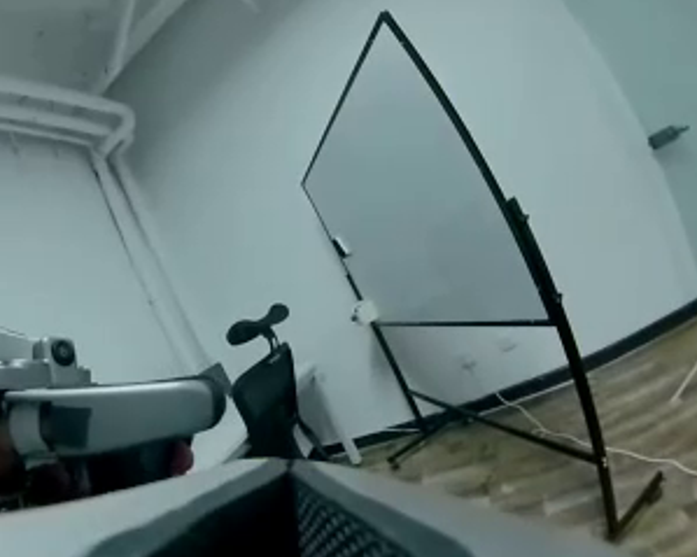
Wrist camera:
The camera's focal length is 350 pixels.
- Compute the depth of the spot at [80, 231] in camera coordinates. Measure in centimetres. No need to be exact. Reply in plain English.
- The depth of the spot at [80, 231] is 170 cm.
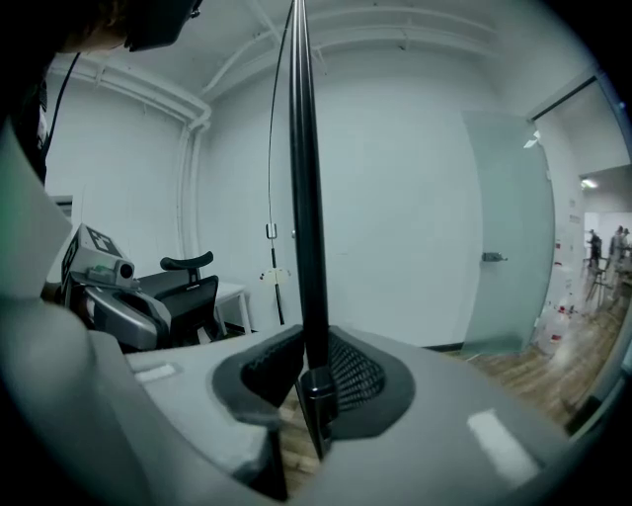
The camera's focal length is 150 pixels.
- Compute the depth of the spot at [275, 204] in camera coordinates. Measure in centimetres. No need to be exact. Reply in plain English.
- The depth of the spot at [275, 204] is 134 cm.
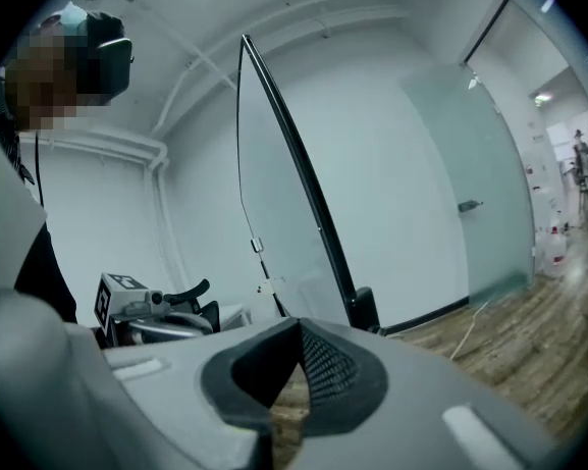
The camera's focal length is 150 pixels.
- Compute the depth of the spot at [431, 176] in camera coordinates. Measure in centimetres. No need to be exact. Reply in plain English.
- The depth of the spot at [431, 176] is 102 cm.
